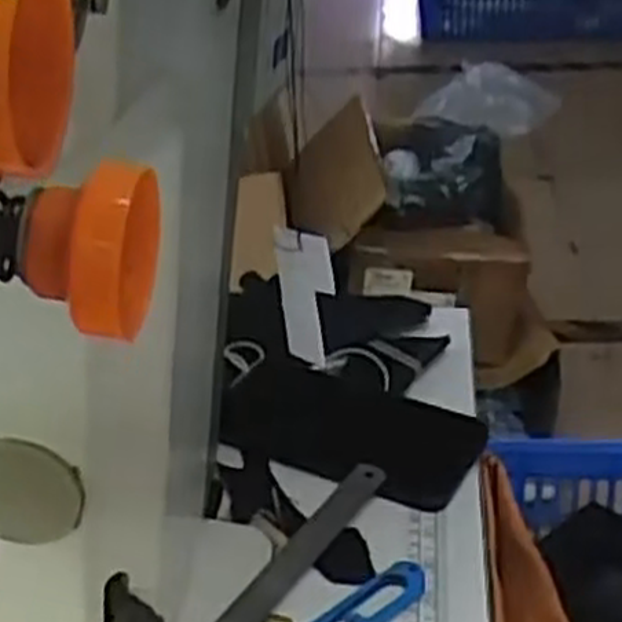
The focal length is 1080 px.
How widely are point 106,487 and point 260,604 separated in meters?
0.177

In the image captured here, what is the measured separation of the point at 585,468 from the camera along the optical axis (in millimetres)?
955

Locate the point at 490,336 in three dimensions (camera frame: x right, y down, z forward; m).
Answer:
(0.297, 0.042, 1.778)

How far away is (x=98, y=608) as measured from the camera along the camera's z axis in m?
0.438

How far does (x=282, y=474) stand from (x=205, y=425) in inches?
2.21

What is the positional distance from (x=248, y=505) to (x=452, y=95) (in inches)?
54.97

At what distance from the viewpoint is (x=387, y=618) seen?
0.530 metres

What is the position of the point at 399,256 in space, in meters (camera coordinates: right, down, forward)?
(0.140, -0.085, 1.693)

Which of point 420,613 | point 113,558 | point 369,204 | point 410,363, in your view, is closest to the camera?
point 113,558

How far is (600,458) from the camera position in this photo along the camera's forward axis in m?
0.945

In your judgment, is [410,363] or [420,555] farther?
[410,363]

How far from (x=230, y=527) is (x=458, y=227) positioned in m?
1.276

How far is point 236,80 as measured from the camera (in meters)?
0.471

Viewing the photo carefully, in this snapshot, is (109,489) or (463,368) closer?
(109,489)

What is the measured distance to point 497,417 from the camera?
5.884 ft

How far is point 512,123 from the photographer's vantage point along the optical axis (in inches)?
74.88

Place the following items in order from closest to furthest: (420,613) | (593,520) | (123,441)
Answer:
(123,441)
(420,613)
(593,520)

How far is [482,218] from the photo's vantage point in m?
1.836

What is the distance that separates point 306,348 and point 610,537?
1.833 ft

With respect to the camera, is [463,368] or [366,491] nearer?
[366,491]

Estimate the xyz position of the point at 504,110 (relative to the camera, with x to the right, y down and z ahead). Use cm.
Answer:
(33.8, -35.0, 188.5)

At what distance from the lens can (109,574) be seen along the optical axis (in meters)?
0.429

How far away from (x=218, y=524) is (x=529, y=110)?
1456mm
